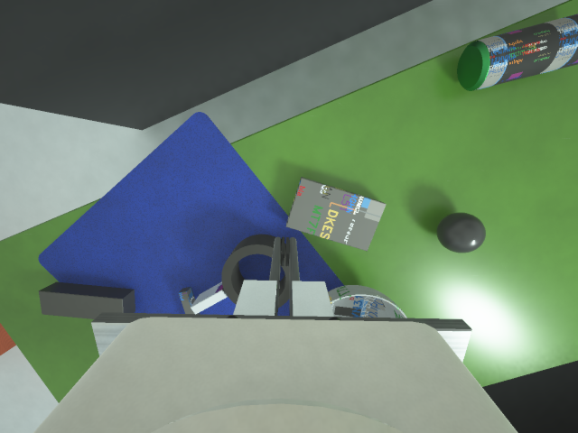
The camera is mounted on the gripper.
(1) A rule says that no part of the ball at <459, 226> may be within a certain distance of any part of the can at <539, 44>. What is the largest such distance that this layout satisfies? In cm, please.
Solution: ~15.4 cm
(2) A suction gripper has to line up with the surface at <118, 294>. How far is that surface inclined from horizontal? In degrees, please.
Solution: ~88 deg
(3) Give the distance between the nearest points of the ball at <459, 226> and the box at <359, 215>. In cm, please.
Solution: ~8.2 cm
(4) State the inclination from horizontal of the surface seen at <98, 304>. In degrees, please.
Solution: ~0 deg
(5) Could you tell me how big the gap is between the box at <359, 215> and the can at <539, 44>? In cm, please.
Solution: ~17.0 cm
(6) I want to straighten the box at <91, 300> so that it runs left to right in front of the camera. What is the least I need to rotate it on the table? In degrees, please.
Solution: ~5 deg
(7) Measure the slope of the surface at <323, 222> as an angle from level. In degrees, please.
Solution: ~0 deg
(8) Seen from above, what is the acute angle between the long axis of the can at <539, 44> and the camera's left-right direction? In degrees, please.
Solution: ~13 deg
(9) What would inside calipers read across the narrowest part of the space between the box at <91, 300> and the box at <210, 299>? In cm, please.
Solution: ~10.7 cm
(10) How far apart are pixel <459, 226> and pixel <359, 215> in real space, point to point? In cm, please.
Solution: ~12.5 cm
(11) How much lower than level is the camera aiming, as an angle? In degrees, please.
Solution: ~77 deg
